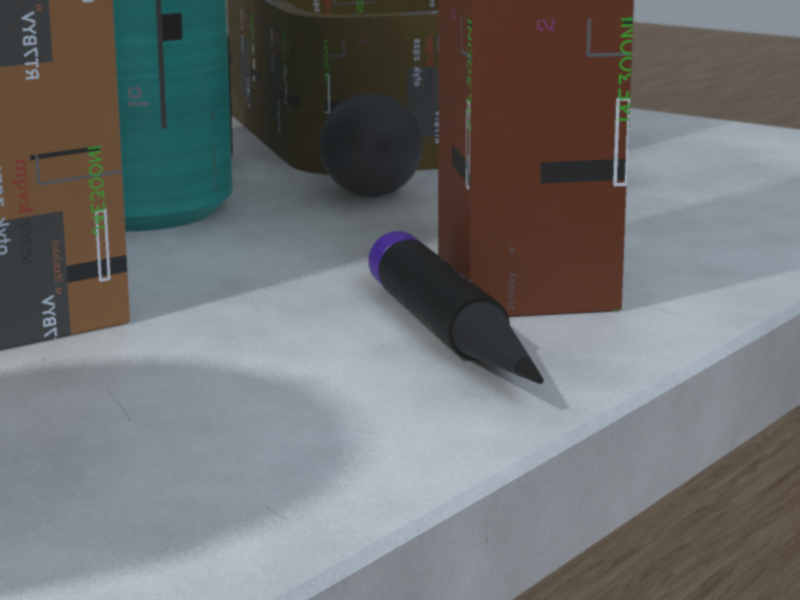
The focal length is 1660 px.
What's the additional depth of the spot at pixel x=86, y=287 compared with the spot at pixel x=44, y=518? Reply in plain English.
Around 9.9 cm deeper.
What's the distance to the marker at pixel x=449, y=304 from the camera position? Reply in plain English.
About 38.4 cm from the camera.
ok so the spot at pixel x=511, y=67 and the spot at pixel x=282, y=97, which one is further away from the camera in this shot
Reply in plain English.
I think the spot at pixel x=282, y=97.
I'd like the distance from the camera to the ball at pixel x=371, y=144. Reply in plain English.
The depth is 51.8 cm.
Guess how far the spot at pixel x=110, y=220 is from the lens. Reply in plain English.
About 40.2 cm.
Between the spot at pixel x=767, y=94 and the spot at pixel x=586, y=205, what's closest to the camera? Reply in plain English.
The spot at pixel x=586, y=205 sits closer.
